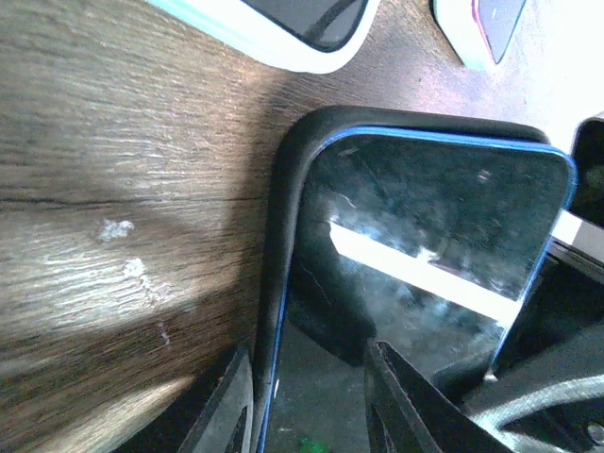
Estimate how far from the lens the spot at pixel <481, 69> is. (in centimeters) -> 14.6
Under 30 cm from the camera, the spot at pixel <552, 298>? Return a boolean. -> true
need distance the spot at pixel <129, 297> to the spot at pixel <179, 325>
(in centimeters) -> 1.5
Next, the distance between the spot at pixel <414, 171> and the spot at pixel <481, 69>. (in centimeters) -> 9.2
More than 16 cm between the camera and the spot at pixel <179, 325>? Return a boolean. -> false
